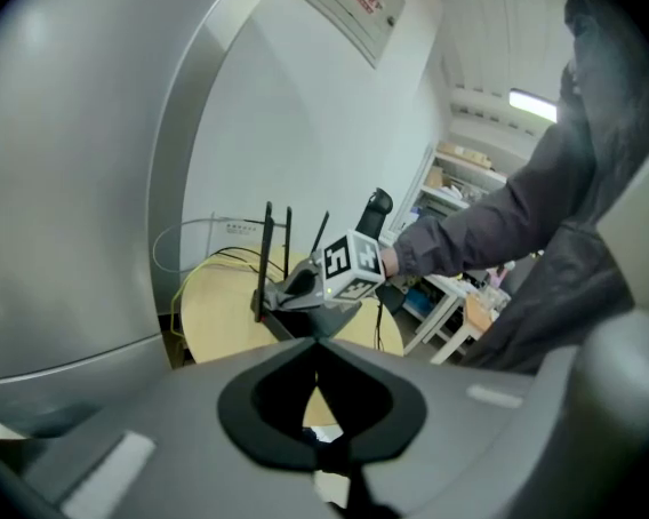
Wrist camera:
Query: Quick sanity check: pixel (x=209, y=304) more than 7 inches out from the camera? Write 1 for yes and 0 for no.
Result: 1
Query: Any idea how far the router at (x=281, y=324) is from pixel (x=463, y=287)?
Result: ~59.3 inches
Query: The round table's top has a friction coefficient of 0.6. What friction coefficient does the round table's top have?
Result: 0.6
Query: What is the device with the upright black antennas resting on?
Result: It is on a round, light wood-coloured table.
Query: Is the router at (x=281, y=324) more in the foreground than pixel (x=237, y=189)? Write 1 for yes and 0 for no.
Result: 1
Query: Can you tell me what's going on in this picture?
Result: A person in a dark jacket reaches toward a marker-covered white cube on a device beside a black router on a round table, seen from just behind a black gripper.
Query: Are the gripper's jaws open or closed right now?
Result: They look closed at the tips
